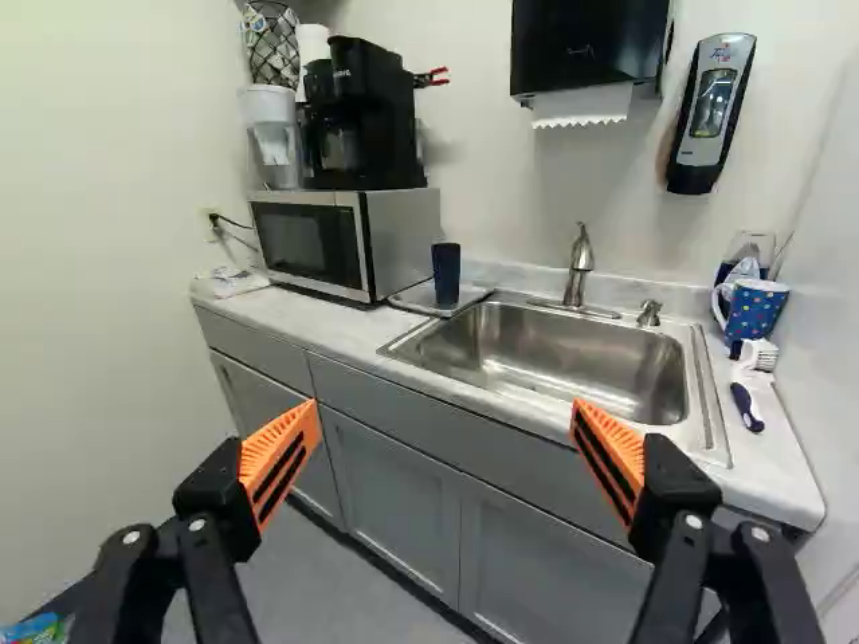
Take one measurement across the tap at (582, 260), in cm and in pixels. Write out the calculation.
Actual size ≈ 20.1 cm
Opposite edges: (574, 306), (587, 232)
Size in the image = √((587 − 574)² + (306 − 232)²) = 75 px
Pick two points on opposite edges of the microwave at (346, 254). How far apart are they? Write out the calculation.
Actual size ≈ 29.0 cm
Opposite edges: (345, 192), (347, 298)
Size in the image = √((347 − 345)² + (298 − 192)²) = 106 px
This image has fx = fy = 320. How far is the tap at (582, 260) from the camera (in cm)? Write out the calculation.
Depth = focal length × actual size ÷ size in the image = 320 × 20.1 ÷ 75 = 85.8 cm
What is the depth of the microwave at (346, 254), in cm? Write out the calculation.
Depth = focal length × actual size ÷ size in the image = 320 × 29.0 ÷ 106 = 87.5 cm
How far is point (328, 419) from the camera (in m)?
0.898
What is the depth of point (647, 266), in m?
0.889
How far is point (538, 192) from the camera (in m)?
0.962
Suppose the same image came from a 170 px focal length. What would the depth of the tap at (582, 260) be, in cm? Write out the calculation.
Depth = focal length × actual size ÷ size in the image = 170 × 20.1 ÷ 75 = 45.6 cm
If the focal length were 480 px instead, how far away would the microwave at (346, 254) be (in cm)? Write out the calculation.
Depth = focal length × actual size ÷ size in the image = 480 × 29.0 ÷ 106 = 131.3 cm
